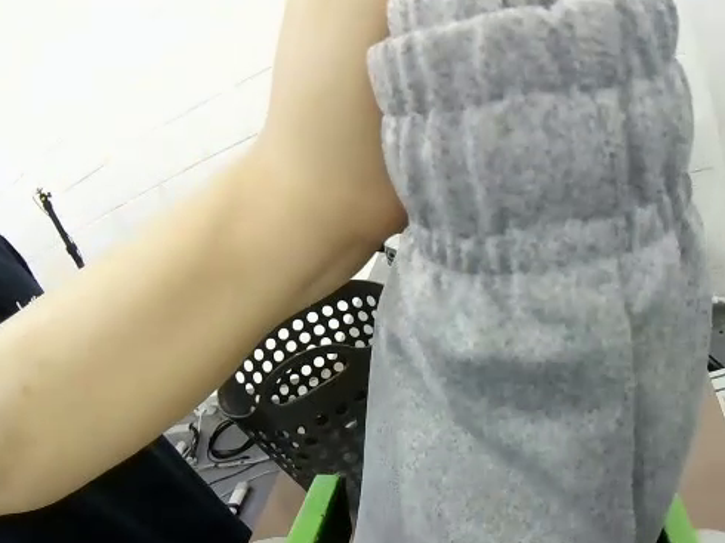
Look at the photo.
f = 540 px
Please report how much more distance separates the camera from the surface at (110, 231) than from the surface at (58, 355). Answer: 200 cm
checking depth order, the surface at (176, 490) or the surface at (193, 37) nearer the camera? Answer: The surface at (176, 490)
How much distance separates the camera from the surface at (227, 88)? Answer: 175 cm
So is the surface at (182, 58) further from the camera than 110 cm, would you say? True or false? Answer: True
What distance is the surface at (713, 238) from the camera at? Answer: 153 cm
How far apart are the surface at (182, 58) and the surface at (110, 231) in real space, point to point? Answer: 85 cm
